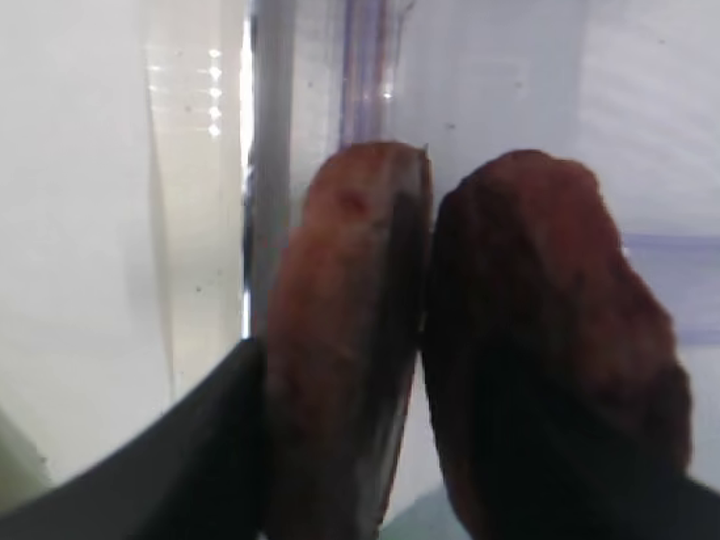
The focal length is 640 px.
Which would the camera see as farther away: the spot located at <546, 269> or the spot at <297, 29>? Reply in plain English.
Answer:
It's the spot at <297, 29>.
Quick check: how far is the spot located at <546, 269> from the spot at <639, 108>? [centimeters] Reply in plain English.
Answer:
roughly 9.8 centimetres
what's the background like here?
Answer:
It's a pale, whitish area with clear, shiny plastic-looking parts.
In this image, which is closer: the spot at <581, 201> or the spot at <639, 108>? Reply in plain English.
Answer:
Going with the spot at <581, 201>.
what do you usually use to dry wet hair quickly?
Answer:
A hair dryer
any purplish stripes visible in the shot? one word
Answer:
Yes
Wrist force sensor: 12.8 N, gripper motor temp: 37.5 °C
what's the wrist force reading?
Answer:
The wrist force sensor reads 12.8 N.
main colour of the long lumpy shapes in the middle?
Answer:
Dark reddish brown
